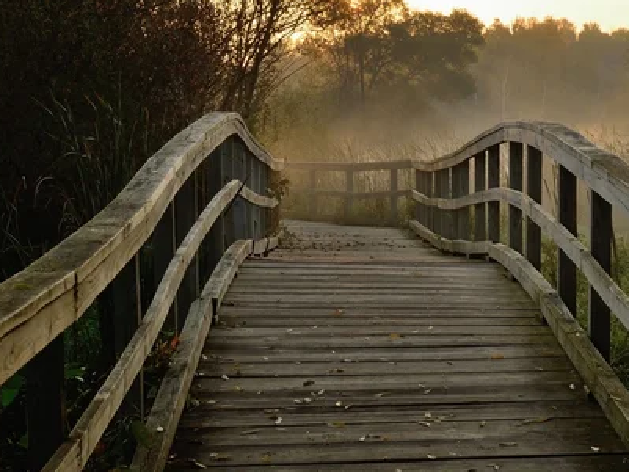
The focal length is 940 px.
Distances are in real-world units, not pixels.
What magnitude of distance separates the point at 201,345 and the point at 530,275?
2017 mm

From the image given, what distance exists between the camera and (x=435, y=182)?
35.5 ft

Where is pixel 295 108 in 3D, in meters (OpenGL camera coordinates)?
(-0.40, 2.75, -20.39)

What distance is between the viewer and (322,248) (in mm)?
10044

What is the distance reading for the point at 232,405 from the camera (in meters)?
3.83

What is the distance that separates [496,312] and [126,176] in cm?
211

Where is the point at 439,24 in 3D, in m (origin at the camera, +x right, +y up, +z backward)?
(5.54, 9.36, -41.32)

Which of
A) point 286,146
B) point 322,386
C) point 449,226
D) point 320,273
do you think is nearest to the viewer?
point 322,386

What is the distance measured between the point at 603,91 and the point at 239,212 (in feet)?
181

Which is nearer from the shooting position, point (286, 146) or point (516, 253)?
point (516, 253)

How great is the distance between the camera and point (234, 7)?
1108 centimetres

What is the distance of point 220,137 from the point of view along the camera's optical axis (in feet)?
17.5

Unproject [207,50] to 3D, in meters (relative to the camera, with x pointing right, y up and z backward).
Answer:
(-0.89, 1.54, -7.90)

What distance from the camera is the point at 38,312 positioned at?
1895mm

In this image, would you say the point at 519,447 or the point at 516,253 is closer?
the point at 519,447

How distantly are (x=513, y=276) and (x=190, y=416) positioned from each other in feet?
9.07

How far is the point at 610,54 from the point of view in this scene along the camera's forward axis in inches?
2488

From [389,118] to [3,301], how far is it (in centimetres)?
3870

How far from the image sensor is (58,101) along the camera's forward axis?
5.67m

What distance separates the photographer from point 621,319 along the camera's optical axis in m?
3.47

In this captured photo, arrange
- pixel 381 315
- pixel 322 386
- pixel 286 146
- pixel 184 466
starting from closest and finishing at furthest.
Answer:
pixel 184 466
pixel 322 386
pixel 381 315
pixel 286 146

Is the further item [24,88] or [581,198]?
[581,198]

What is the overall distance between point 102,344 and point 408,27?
123 feet
